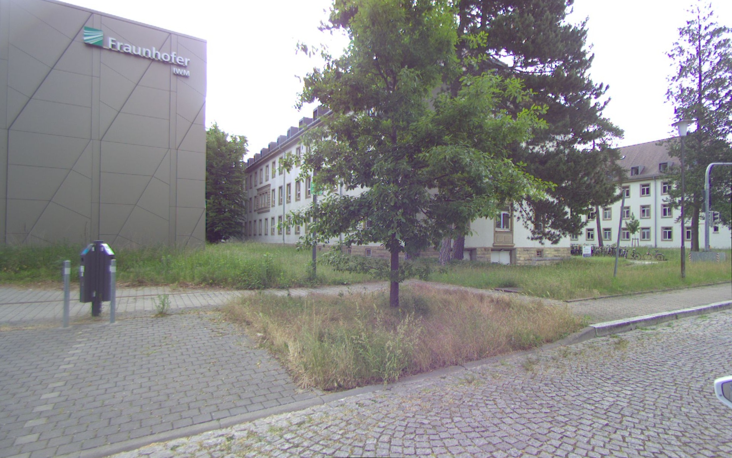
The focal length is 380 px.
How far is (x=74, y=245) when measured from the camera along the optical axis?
41.0 feet

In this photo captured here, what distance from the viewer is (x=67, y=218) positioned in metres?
14.5

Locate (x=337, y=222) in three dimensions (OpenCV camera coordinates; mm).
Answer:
(-567, -166, 6903)

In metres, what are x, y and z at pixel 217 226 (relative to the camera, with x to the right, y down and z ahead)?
(-18.37, -0.65, 45.47)

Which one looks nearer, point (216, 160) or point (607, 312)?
point (607, 312)

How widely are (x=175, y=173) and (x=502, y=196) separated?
14232mm

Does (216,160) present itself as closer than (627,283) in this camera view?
No

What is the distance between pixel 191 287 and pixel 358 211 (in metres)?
6.56

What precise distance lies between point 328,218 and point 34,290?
8097 mm

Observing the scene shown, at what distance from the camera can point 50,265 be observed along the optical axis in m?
11.8

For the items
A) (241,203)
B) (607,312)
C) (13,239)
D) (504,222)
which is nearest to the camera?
(607,312)

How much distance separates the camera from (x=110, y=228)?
15.3 m

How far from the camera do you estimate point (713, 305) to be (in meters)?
9.29

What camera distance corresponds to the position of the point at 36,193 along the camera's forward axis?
14.1 metres

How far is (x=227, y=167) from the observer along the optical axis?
159ft

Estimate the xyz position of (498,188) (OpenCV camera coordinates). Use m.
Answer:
(2.69, -0.86, 7.76)

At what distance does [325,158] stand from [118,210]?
39.6 feet

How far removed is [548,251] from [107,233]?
1158 inches

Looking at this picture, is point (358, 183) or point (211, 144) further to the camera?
point (211, 144)

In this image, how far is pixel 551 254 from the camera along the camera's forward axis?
3060 cm

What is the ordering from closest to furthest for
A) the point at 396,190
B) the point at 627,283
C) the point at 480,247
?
the point at 396,190
the point at 627,283
the point at 480,247

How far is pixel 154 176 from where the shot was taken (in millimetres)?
16049

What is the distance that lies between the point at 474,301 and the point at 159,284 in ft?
29.0
